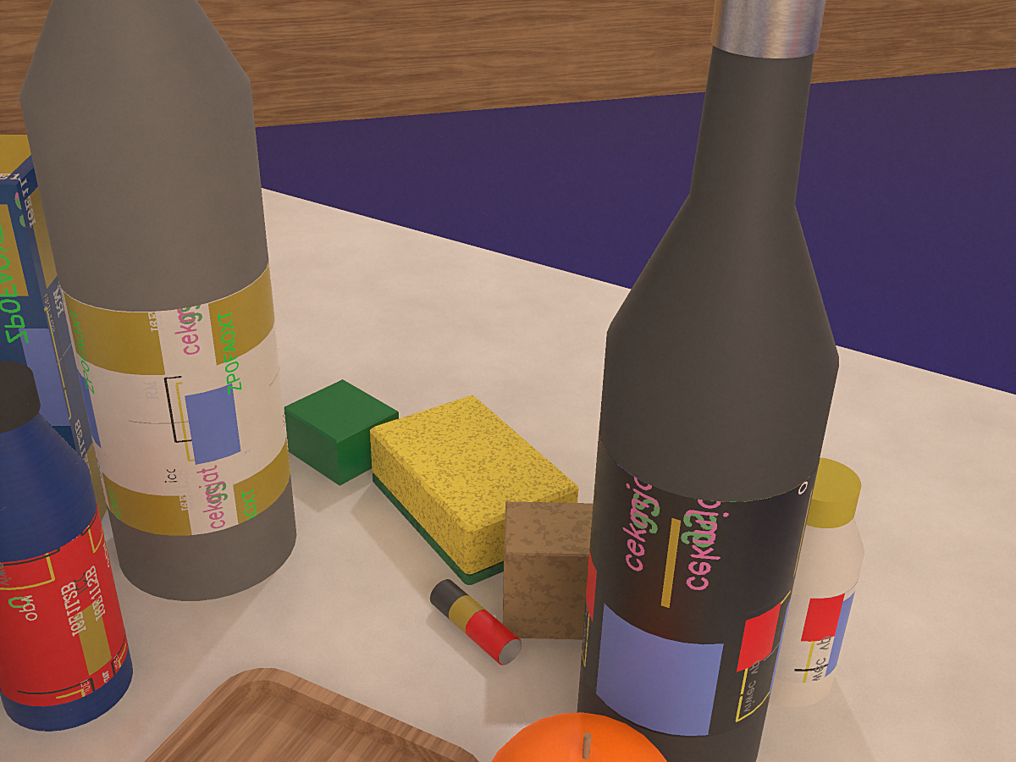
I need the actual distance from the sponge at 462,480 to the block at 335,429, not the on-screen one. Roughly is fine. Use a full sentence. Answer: Going straight from the sponge at 462,480 to the block at 335,429 covers 9 cm.
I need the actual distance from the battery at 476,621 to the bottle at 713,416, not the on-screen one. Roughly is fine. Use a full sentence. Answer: Going straight from the battery at 476,621 to the bottle at 713,416 covers 20 cm.
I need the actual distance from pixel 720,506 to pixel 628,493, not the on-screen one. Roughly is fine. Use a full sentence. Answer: Going straight from pixel 720,506 to pixel 628,493 covers 3 cm.
